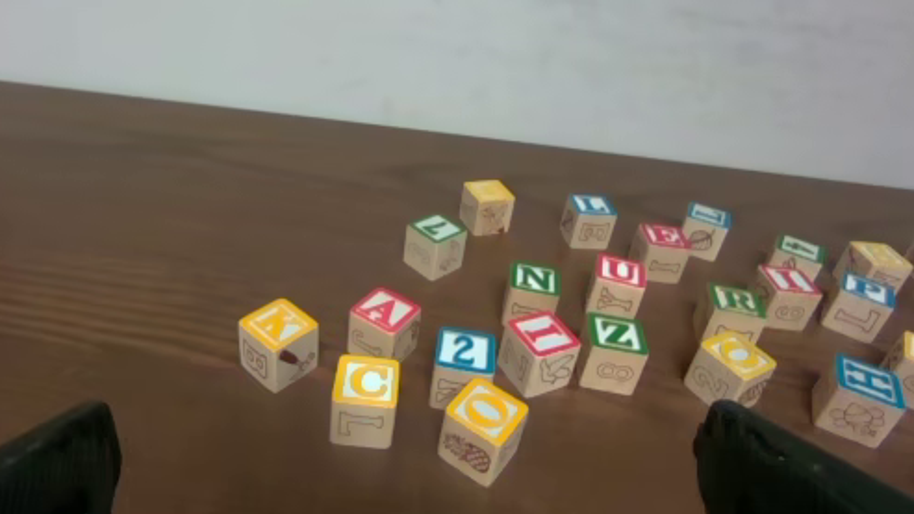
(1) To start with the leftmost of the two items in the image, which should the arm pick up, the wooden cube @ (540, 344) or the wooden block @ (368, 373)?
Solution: The wooden block
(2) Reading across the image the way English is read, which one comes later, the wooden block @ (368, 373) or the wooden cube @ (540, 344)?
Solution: The wooden cube
